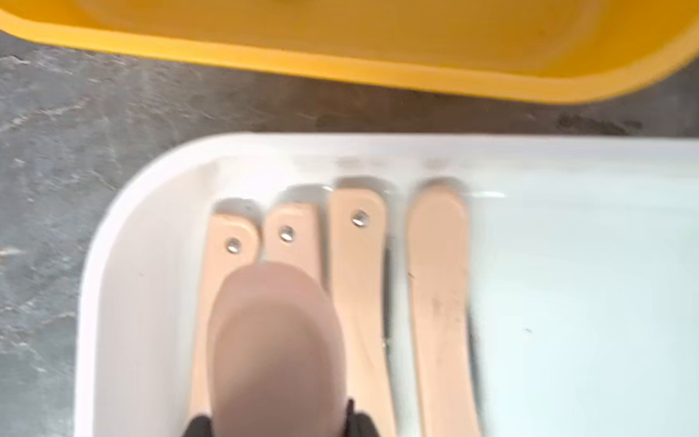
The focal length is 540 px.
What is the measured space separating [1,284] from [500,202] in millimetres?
210

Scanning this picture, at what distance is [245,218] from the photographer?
0.210m

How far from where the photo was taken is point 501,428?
22.0 cm

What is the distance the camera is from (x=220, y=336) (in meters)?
0.078

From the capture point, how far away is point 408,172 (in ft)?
0.686

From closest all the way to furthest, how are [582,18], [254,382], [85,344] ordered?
[254,382], [85,344], [582,18]

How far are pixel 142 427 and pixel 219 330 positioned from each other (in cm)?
13.6

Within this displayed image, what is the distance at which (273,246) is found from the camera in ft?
0.680

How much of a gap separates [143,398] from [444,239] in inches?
4.69

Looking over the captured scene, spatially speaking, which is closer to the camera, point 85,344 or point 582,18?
point 85,344

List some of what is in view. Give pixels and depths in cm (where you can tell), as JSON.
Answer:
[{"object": "yellow tub", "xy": [331, 66]}, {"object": "held knife", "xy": [276, 358]}, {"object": "white tub", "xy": [97, 341], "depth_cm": 15.9}]

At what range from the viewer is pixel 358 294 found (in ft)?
0.679

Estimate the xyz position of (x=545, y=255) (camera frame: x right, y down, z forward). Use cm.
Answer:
(7.0, 1.1, 21.4)

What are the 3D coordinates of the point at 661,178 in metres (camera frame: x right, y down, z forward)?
(0.106, -0.015, 0.206)

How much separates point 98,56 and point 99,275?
0.103 m

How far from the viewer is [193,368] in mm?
220

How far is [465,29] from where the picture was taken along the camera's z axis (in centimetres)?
20.5
